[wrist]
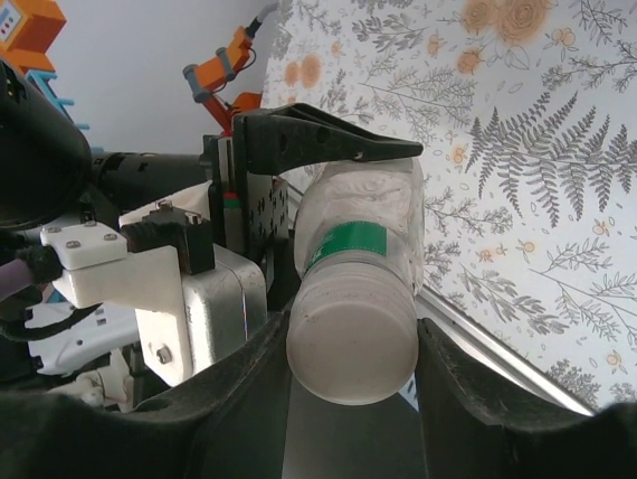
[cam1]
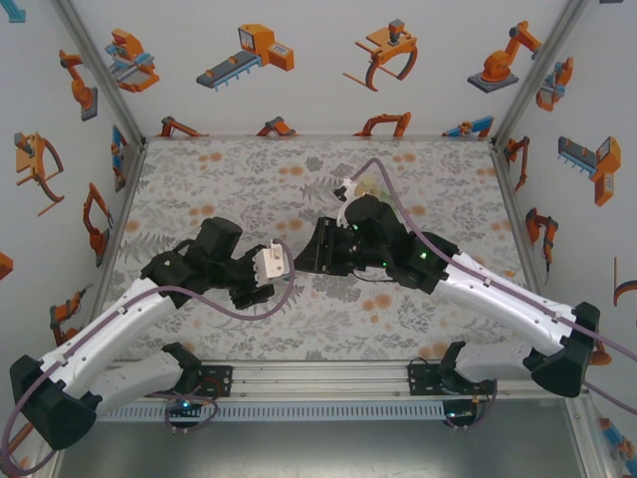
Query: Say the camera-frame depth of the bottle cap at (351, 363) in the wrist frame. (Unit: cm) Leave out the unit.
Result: 13.0
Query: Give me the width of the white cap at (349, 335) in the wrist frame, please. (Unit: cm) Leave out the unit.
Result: 3.7
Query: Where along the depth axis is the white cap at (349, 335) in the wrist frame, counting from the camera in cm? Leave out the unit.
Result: 12.7
